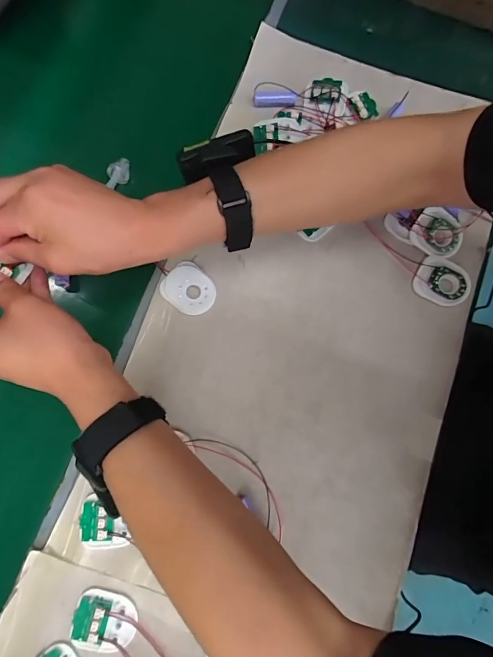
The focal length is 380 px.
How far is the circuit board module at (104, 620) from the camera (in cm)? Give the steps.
Edges: (71, 620), (137, 620)
Real size ≈ 6.0 cm
Apparent size = 137 - 71 = 66 px
Depth = focal length * real size / apparent size = 380 * 6.0 / 66 = 34.5 cm
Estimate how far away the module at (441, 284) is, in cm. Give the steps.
Edges: (416, 270), (468, 296)
Real size ≈ 6.3 cm
Apparent size = sqrt((468 - 416)^2 + (296 - 270)^2) = 58 px
Depth = focal length * real size / apparent size = 380 * 6.3 / 58 = 41.3 cm
